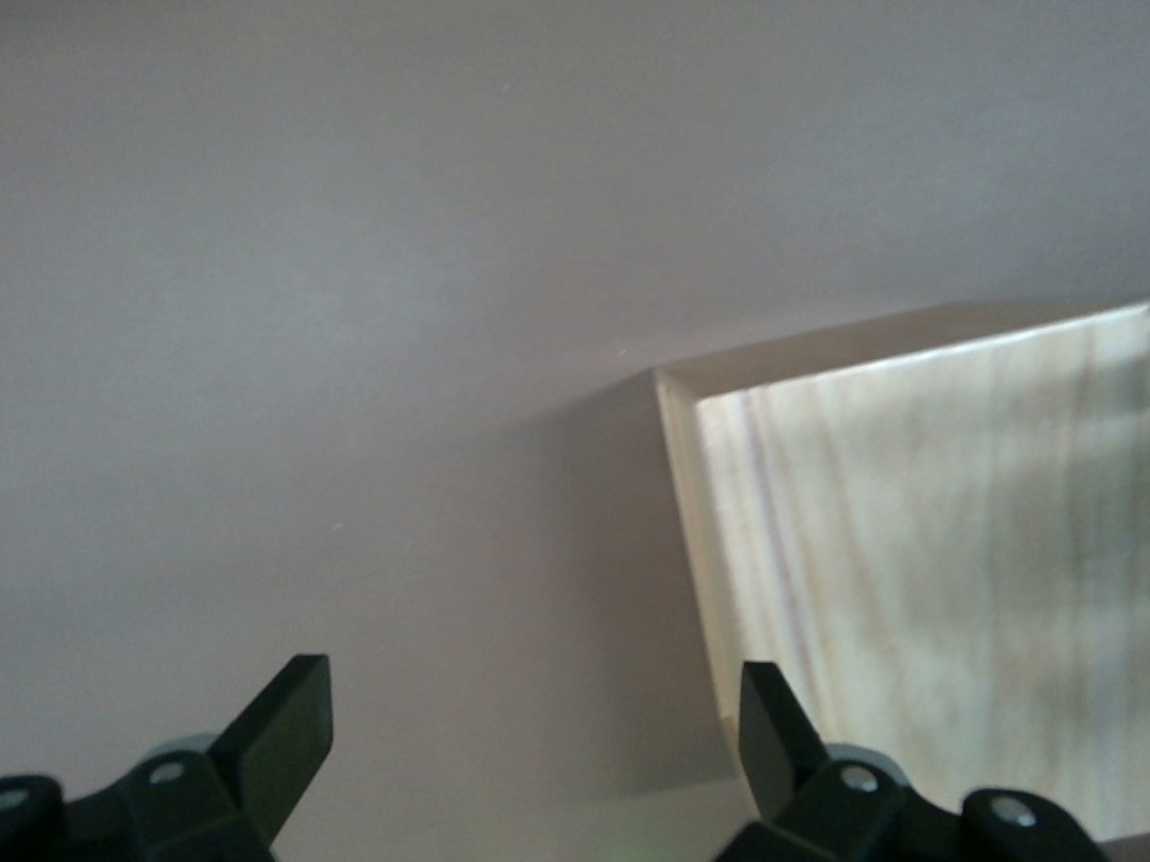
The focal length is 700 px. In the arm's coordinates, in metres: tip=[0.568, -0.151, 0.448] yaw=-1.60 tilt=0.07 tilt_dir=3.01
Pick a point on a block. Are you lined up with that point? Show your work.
Block: pixel (911, 489)
Where the gripper would land: (573, 428)
Error right in the picture ~ 0.205 m
Error up in the picture ~ -0.011 m
Picture right, in the arm's axes = (cos(yaw), sin(yaw)) = (cos(-1.60), sin(-1.60)) = (-0.029, -1.000)
Picture up, in the arm's axes = (-sin(yaw), cos(yaw)) = (1.000, -0.029)
Move = error right * picture right + error up * picture up = 0.205 * (-0.029, -1.000) + (-0.011) * (1.000, -0.029) = (-0.017, -0.205) m
Goal = tip + move = (0.568, -0.151) + (-0.017, -0.205) = (0.551, -0.356) m
Length of the move = sqrt((-0.017)**2 + (-0.205)**2) = 0.206 m
Lined up (within 0.02 m)? 0.206 >= 0.02, so no
